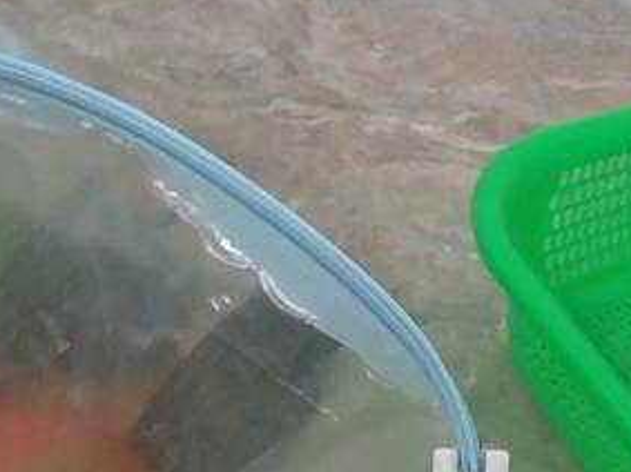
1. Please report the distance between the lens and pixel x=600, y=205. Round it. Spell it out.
Forty-two centimetres.
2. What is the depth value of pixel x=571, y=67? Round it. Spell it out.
Sixty centimetres.
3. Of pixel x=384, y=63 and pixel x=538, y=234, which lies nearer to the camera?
Pixel x=538, y=234.
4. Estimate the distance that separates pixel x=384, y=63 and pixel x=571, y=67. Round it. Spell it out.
Thirteen centimetres.
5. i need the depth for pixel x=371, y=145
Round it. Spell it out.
Fifty-two centimetres.
